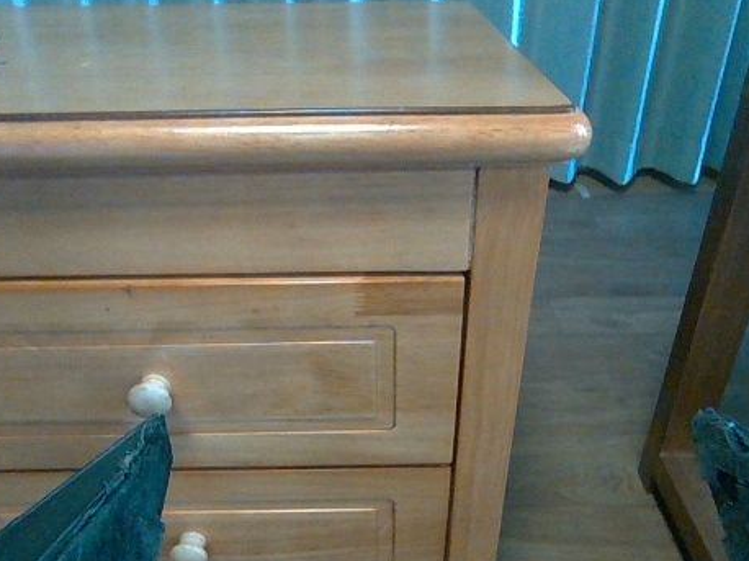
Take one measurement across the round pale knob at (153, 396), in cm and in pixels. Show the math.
True size ≈ 2.5 cm
Edge pixels: (128, 396), (170, 396)
Size in the image = 170 − 128 = 42 px
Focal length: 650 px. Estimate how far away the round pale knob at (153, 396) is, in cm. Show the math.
Distance from the camera = focal length × true size / size in the image = 650 × 2.5 / 42 = 38.7 cm
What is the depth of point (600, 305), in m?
1.031
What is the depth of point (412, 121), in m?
0.313
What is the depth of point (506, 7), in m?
1.178
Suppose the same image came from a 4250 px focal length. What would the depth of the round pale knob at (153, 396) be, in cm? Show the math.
Distance from the camera = focal length × true size / size in the image = 4250 × 2.5 / 42 = 253.0 cm
